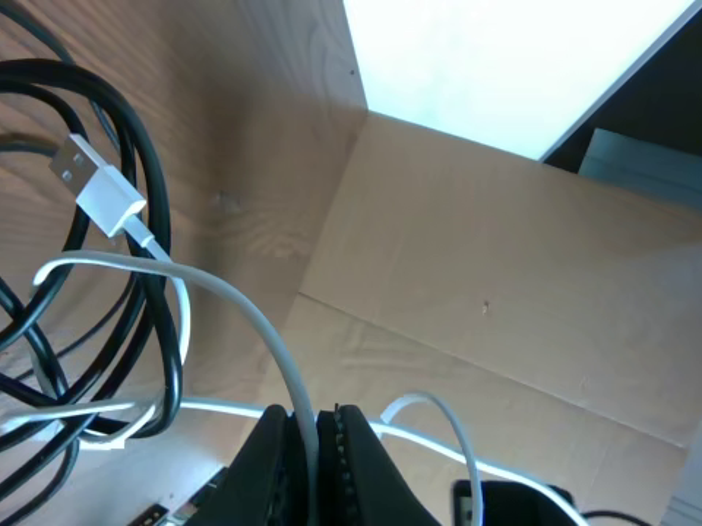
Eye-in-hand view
The image puts the point at x=667, y=393 at a depth of 88.7 cm.
The range from the camera to the point at x=522, y=233 is 94.1 cm.
The depth offset of the point at x=383, y=143 relative to the point at x=6, y=237 is 74.2 cm.
The image puts the point at x=610, y=320 at a depth of 90.7 cm.
In camera coordinates, the point at x=423, y=310 has a depth of 96.5 cm.
The vector from the point at x=667, y=393 to the point at x=383, y=143 has a length of 69.9 cm.
